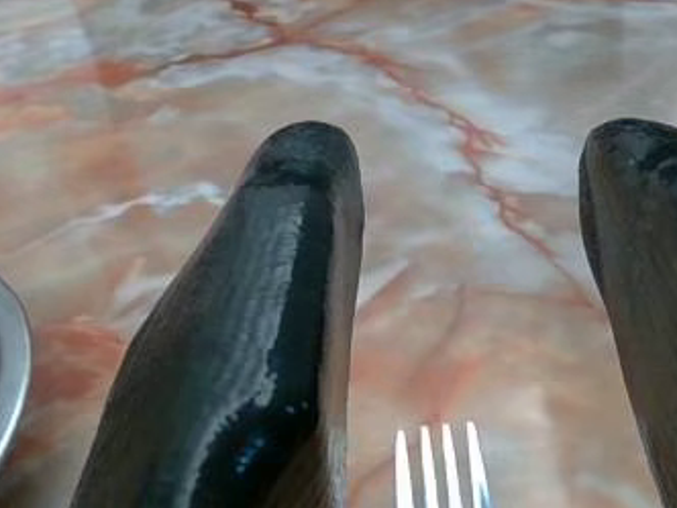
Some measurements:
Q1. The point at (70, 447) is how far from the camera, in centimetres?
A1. 23.2 centimetres

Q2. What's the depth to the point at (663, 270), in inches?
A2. 2.8 inches

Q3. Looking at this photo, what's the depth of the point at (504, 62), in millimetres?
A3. 445 millimetres

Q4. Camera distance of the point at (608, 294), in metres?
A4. 0.094 metres

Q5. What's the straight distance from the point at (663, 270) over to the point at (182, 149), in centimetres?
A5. 34.5 centimetres

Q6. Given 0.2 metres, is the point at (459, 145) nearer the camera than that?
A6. no

